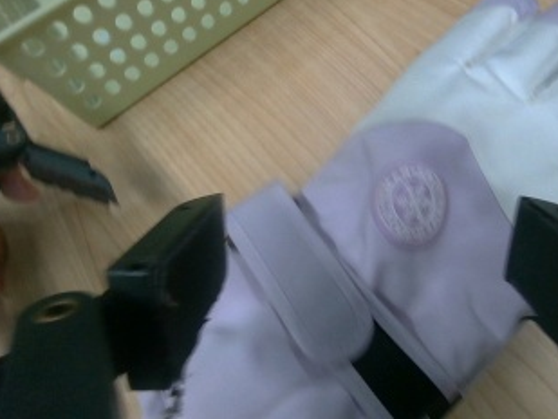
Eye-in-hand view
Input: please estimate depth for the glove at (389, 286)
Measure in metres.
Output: 0.136
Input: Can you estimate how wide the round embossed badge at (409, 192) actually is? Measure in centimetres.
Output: 2.5
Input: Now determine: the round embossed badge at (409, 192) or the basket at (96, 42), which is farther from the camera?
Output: basket
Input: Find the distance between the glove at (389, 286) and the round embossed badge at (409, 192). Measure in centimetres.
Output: 3.4
